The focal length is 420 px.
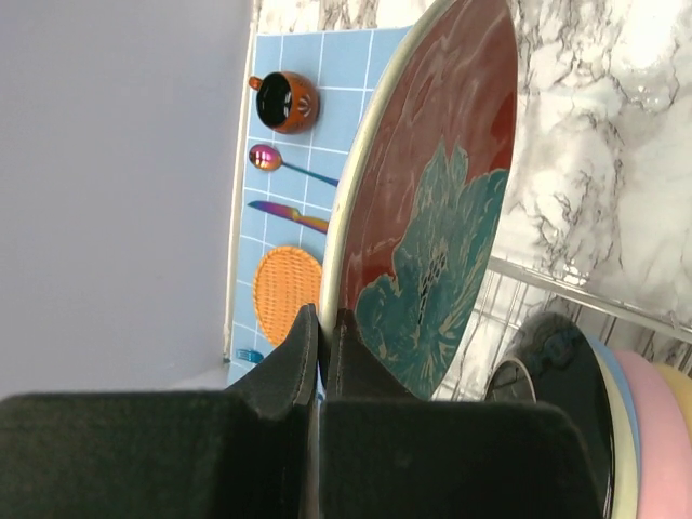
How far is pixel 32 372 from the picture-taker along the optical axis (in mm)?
580

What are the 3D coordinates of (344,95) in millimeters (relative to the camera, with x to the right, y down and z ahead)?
(-6, -227, 566)

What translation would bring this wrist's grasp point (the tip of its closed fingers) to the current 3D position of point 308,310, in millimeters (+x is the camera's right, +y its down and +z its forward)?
(-7, -4, -10)

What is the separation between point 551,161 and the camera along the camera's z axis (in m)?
0.420

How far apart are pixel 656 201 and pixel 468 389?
28.1cm

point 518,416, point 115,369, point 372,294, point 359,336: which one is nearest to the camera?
point 518,416

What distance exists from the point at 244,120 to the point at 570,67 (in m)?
0.495

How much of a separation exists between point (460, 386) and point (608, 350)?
22.1 cm

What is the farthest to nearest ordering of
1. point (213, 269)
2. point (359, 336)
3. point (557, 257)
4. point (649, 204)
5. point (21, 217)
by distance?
point (213, 269), point (21, 217), point (557, 257), point (649, 204), point (359, 336)

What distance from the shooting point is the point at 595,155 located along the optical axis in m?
0.397

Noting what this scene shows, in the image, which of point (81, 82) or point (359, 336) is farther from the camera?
point (81, 82)

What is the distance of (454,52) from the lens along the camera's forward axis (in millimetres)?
158

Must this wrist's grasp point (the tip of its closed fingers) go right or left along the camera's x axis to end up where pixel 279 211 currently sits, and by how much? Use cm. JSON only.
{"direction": "left", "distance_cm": 10.4}

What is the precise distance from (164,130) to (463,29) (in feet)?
1.882

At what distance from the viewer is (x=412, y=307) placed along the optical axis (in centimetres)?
20.0

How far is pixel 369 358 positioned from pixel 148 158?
623 millimetres

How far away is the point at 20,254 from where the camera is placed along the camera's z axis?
0.525 m

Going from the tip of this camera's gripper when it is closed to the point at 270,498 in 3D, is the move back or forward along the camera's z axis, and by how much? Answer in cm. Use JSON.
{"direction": "back", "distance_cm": 9.5}

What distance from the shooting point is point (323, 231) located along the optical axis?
616 millimetres

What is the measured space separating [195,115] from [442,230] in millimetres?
569

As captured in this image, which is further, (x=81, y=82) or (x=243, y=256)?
(x=243, y=256)

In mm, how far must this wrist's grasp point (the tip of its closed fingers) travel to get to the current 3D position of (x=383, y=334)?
37

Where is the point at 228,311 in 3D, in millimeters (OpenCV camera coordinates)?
(-232, 91, 815)

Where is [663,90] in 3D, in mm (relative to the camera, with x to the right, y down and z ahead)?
(270, -150, 359)

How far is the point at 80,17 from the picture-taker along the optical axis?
49.9 cm

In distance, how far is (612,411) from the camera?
277 mm

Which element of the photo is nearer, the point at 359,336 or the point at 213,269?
the point at 359,336
